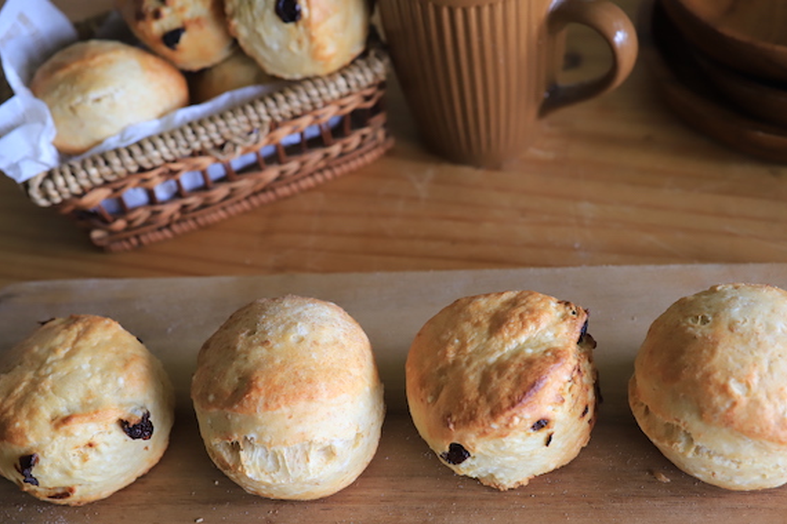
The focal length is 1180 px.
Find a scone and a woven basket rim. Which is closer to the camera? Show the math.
Scone: at (76, 411), depth ≈ 39.7 cm
Woven basket rim: at (228, 123), depth ≈ 47.1 cm
Depths: 39.7 < 47.1
Closer: scone
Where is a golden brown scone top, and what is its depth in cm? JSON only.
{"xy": [66, 381], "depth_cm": 40.3}
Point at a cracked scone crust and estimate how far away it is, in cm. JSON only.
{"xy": [504, 385], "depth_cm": 38.4}
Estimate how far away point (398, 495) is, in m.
0.409
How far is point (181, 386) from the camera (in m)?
0.446
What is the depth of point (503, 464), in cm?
39.3
